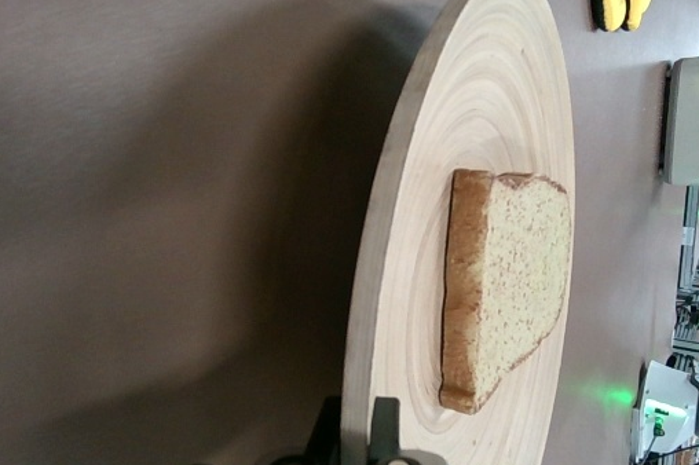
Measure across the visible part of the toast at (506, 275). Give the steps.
Physical size ~ 10.9 cm
Edges: (499, 386), (513, 173)
Size in the image = sqrt((513 - 499)**2 + (386 - 173)**2) = 213 px
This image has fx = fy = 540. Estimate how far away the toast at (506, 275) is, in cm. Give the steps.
Distance from the camera = focal length * physical size / size in the image = 540 * 10.9 / 213 = 27.6 cm
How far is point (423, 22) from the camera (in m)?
0.266
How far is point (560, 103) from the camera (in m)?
0.315
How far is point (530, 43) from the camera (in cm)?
26.1
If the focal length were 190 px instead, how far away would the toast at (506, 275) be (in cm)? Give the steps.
Distance from the camera = focal length * physical size / size in the image = 190 * 10.9 / 213 = 9.7 cm
